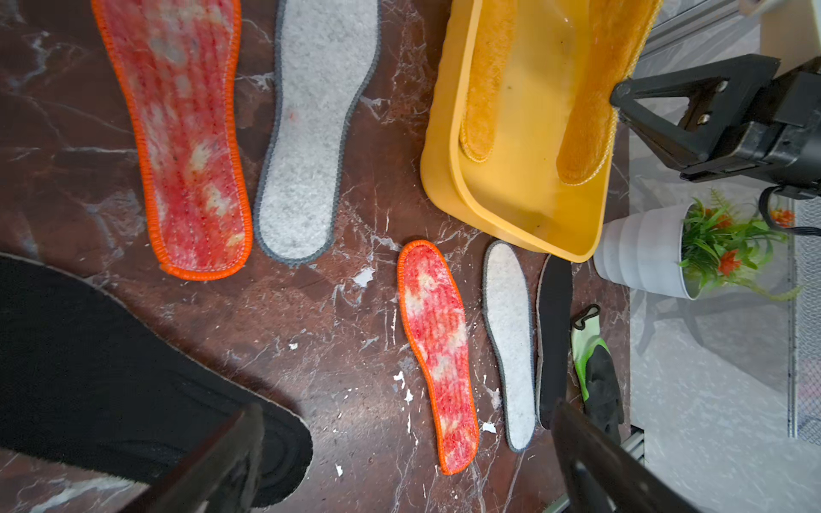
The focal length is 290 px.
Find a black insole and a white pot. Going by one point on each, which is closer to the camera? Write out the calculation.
Black insole: at (109, 403), depth ≈ 16.7 cm
White pot: at (637, 259), depth ≈ 41.8 cm
Comparison: 16.7 < 41.8
Closer: black insole
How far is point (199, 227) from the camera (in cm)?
18.9
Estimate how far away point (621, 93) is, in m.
0.229
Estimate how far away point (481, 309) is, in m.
0.342
